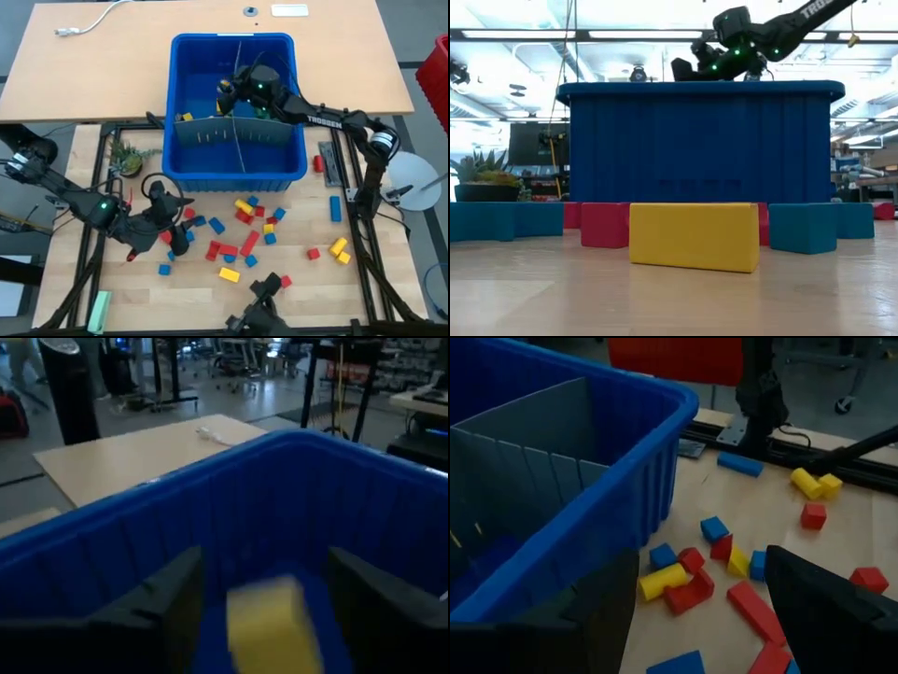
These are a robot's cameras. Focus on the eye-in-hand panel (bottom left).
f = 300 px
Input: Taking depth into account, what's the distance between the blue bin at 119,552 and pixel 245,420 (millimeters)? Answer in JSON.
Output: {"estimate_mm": 3116}
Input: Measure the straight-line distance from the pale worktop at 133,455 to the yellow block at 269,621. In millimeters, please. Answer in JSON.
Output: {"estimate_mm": 890}
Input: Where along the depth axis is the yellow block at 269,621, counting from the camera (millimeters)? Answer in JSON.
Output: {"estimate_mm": 87}
